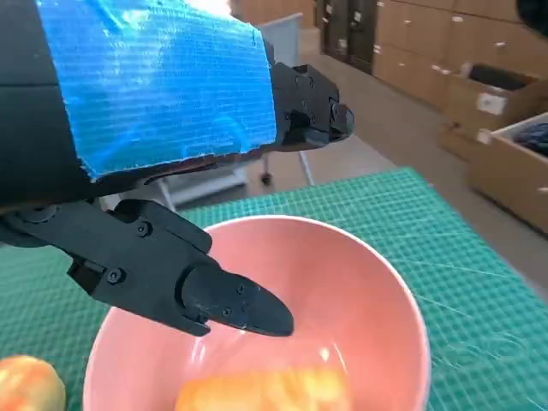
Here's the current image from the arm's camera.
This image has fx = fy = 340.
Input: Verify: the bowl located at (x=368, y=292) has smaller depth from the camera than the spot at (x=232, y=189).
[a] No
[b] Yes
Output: [b]
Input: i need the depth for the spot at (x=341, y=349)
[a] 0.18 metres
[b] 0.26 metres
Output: [b]
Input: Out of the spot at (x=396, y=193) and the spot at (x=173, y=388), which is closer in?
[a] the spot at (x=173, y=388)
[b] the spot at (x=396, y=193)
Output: [a]
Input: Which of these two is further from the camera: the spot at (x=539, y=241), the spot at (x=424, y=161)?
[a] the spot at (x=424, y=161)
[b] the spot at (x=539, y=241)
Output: [a]
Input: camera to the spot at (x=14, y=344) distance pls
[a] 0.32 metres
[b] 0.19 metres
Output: [a]
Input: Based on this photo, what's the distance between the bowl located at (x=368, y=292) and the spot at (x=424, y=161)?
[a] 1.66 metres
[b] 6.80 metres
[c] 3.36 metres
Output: [a]
